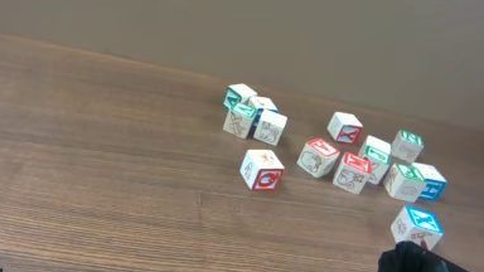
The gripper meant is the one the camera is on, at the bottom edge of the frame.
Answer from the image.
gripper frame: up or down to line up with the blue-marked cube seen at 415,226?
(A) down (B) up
A
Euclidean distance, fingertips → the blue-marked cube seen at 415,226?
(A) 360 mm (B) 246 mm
A
